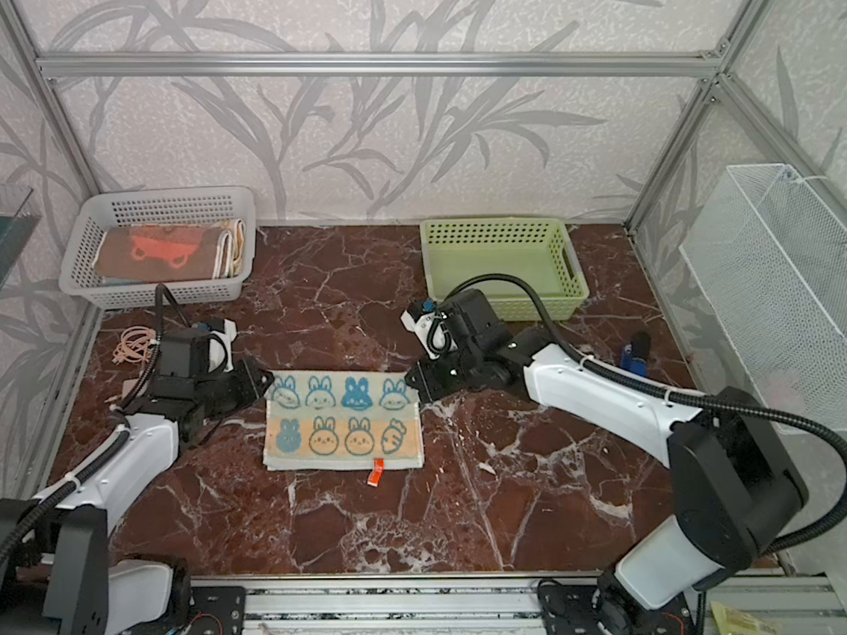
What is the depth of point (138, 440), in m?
0.576
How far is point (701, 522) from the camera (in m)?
0.476
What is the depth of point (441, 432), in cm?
93.5
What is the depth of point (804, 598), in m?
0.776
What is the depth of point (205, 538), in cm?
83.0
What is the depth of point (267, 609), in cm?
77.3
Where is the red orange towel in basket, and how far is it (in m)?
(147, 252), 1.108 m
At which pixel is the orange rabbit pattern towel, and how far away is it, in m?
(231, 254), 1.103 m
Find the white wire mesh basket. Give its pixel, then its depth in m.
(845, 355), 0.617 m
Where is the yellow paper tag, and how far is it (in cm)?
(731, 626), 74.1 cm
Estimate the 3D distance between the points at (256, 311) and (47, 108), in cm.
53.5
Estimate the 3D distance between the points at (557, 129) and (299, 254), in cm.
59.3
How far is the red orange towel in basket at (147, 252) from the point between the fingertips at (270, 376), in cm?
40.6
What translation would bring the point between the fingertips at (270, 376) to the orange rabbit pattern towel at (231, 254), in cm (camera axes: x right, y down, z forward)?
-10.9, -20.8, 20.2
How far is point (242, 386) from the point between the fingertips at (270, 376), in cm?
10.4
